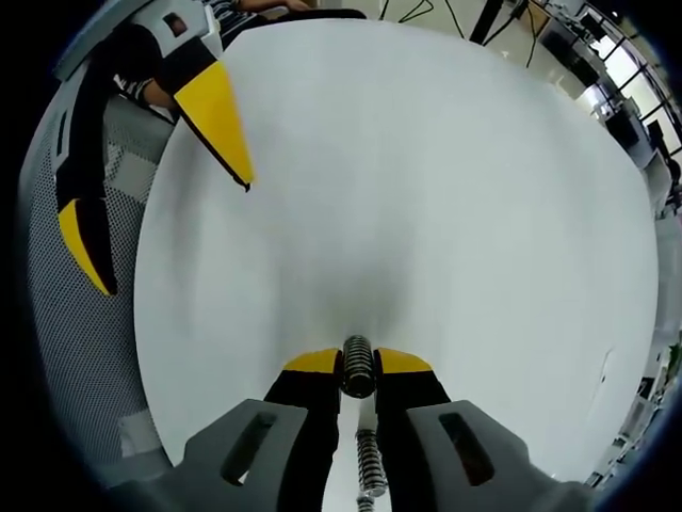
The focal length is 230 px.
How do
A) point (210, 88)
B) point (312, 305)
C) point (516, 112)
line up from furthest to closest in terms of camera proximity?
point (516, 112) → point (312, 305) → point (210, 88)

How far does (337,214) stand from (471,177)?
0.355 feet

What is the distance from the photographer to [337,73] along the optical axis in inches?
6.55

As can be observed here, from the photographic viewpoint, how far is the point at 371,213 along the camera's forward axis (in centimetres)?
14.5

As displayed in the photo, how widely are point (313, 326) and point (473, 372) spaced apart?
119mm

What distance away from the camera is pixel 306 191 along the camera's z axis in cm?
14.8

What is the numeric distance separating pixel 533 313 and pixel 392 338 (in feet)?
0.405

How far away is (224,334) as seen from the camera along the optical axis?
133 mm

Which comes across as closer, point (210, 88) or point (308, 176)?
point (210, 88)

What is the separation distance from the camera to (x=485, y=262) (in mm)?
141

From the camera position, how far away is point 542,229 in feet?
0.477

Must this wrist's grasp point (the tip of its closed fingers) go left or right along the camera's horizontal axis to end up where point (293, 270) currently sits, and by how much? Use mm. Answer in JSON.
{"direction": "left", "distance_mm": 39}

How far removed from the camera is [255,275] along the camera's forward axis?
0.139 metres

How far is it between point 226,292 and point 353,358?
96 mm

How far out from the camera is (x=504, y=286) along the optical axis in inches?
5.45

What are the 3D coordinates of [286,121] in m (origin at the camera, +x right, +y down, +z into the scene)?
(-0.052, -0.108, 0.157)

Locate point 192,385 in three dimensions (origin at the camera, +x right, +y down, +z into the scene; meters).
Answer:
(-0.126, 0.106, 0.125)

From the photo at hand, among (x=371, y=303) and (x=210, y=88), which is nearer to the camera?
(x=210, y=88)

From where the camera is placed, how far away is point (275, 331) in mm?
134

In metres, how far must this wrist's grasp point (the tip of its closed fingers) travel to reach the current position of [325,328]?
0.026

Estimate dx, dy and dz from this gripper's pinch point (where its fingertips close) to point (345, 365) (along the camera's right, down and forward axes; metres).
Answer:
(-0.006, -0.009, -0.028)

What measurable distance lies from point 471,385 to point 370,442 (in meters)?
0.082

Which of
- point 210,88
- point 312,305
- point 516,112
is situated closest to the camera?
point 210,88

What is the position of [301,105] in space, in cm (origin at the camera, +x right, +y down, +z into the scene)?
(-4.1, -12.6, 16.0)

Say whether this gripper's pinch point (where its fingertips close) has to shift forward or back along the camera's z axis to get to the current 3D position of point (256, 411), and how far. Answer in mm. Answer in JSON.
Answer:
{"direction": "back", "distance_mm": 74}

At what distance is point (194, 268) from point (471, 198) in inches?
8.38
